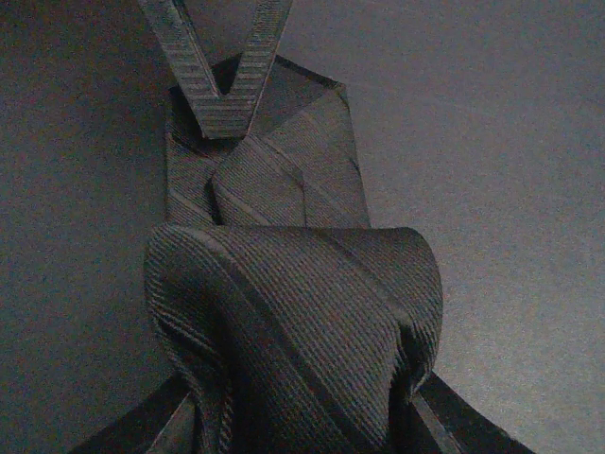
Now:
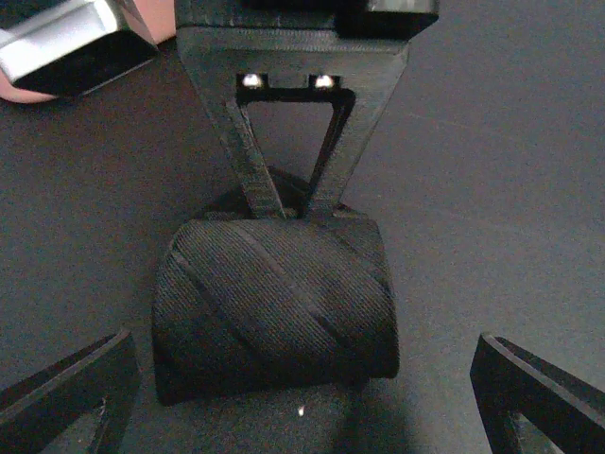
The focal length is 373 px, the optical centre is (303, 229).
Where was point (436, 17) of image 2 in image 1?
moved
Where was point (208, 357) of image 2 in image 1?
moved
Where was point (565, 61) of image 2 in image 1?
out of view
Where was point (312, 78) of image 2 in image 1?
out of view
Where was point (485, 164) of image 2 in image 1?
[438, 44]
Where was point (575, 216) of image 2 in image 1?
[520, 90]
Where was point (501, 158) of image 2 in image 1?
[454, 39]
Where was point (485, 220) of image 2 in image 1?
[434, 95]
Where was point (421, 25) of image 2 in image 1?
moved
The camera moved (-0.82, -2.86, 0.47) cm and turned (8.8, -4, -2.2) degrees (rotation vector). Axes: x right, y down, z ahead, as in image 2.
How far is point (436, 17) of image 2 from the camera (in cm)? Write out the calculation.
Same point in image 1: it moved, so can't triangulate
Depth by eye ≈ 9.2 cm
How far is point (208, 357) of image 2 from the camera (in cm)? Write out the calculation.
Same point in image 1: it moved, so can't triangulate
Depth by eye ≈ 9.5 cm
